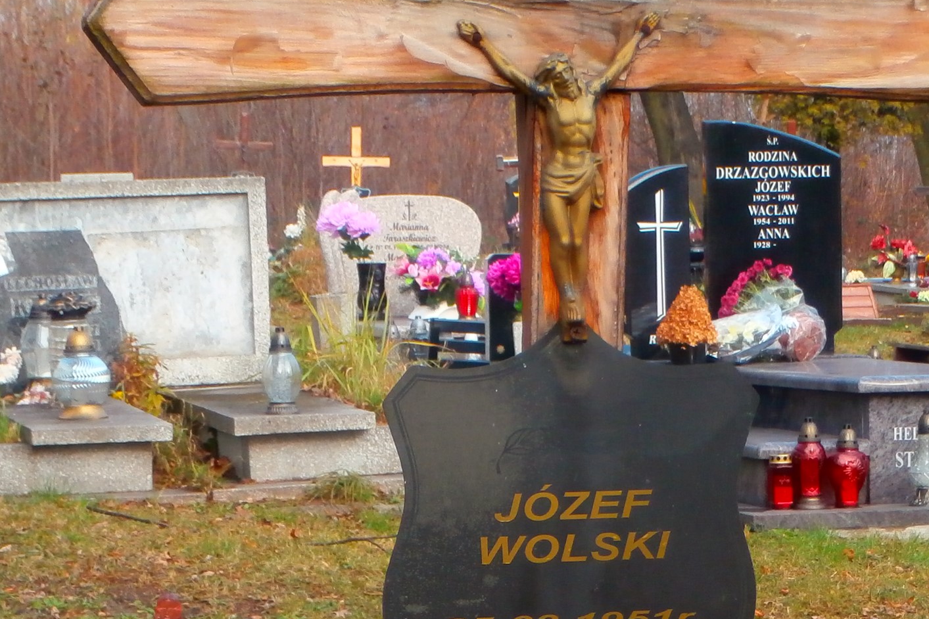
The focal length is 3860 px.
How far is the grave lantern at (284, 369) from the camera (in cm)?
1228.0
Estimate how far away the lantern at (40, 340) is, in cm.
1277.8
